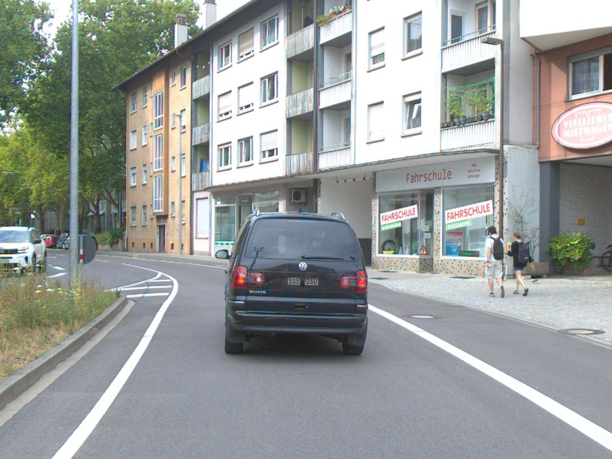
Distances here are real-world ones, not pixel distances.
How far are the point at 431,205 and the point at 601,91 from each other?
832 centimetres

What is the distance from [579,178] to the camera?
25836mm

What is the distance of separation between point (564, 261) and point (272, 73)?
825 inches

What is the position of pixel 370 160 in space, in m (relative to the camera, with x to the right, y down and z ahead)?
(2.44, -2.47, 29.33)

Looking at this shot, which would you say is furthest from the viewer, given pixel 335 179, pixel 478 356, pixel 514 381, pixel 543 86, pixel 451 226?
pixel 335 179

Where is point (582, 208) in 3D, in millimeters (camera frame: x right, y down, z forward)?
(9343, -687, 25941)

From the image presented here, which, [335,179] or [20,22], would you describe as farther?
[335,179]

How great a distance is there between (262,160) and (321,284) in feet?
108

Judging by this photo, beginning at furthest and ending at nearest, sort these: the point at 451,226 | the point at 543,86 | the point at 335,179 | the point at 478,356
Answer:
1. the point at 335,179
2. the point at 451,226
3. the point at 543,86
4. the point at 478,356

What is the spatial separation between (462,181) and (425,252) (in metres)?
3.49

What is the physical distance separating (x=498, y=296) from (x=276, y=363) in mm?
11313

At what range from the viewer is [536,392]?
25.4ft

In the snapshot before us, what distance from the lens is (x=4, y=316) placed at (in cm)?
1066

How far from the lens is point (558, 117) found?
79.8ft

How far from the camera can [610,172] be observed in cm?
2660

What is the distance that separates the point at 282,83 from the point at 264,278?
3135 cm

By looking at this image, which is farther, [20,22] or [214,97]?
[214,97]

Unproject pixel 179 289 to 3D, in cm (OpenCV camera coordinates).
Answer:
(-300, 136, 1868)

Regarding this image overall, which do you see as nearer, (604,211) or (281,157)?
(604,211)

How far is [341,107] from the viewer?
3573 centimetres

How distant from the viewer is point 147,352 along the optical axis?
9439 millimetres

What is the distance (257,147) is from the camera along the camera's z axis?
41792 millimetres

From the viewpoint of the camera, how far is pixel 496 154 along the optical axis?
24880 mm
